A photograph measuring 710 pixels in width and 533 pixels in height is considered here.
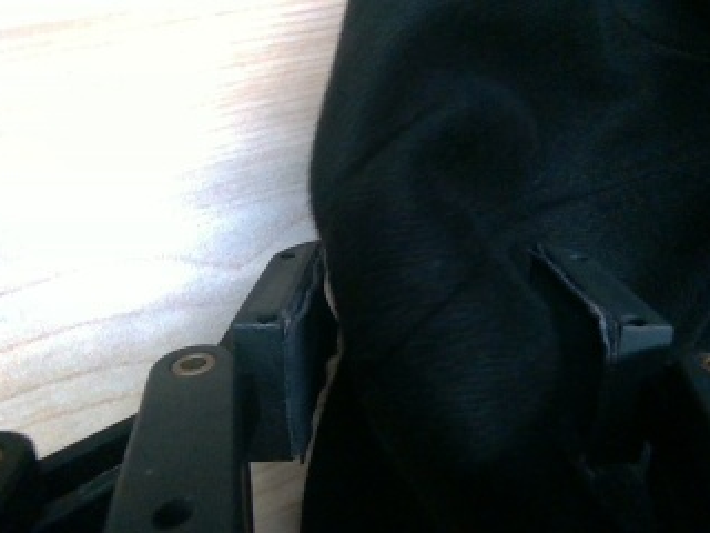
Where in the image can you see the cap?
(447, 276)

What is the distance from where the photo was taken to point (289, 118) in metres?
0.143

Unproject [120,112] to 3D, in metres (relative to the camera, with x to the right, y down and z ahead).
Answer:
(-0.065, -0.043, 0.138)

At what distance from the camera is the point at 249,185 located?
0.136 metres

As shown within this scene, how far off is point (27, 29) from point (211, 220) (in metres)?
0.078

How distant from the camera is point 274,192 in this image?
13.6 centimetres

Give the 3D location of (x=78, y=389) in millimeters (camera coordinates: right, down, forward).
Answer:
(-66, 29, 118)

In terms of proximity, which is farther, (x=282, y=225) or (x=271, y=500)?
(x=282, y=225)

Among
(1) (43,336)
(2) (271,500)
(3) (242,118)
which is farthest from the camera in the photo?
(3) (242,118)

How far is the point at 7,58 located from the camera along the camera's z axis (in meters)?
0.139

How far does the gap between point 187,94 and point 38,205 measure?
4.9cm

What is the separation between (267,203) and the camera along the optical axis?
135 millimetres

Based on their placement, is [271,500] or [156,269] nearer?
[271,500]

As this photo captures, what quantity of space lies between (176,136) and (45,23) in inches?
2.02

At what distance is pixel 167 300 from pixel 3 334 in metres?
0.038

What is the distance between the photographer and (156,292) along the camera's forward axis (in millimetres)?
126

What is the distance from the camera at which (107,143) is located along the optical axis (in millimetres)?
135

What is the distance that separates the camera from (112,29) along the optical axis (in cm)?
14.4
